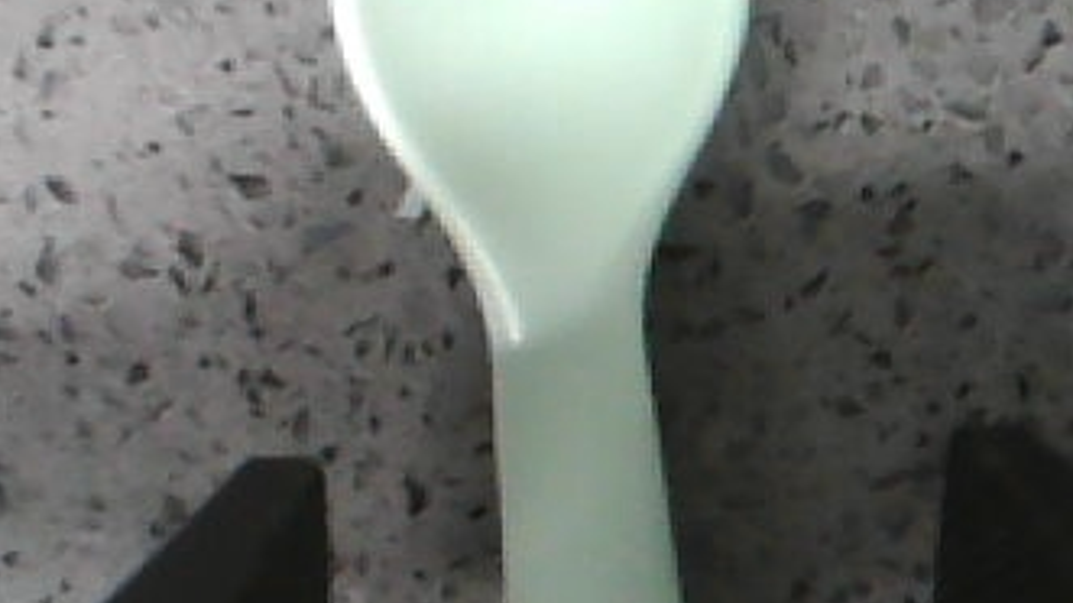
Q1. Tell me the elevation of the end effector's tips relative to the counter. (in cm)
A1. I'd estimate 1.8cm.

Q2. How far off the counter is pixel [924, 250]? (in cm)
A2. It's 0.0cm up.

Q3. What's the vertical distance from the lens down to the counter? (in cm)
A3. It's 13.5cm up.

